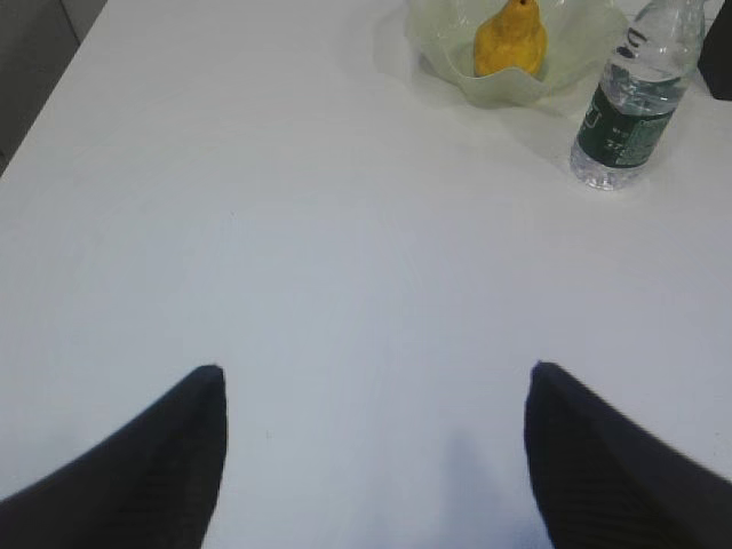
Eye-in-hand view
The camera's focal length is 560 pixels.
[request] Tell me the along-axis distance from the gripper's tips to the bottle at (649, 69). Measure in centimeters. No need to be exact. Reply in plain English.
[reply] Depth-wise, along the approach, the bottle at (649, 69) lies in front of the fingers by 32cm.
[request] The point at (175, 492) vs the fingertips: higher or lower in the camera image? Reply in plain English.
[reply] The point at (175, 492) is lower in the camera image.
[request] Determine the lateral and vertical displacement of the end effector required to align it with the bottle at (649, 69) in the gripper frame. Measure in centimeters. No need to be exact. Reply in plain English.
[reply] Aligning the claw with the bottle at (649, 69) in the gripper's frame takes 19cm to the right and 5cm up.
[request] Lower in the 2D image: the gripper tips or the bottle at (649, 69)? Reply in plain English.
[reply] In the 2D image, the gripper tips appear lower than the bottle at (649, 69).
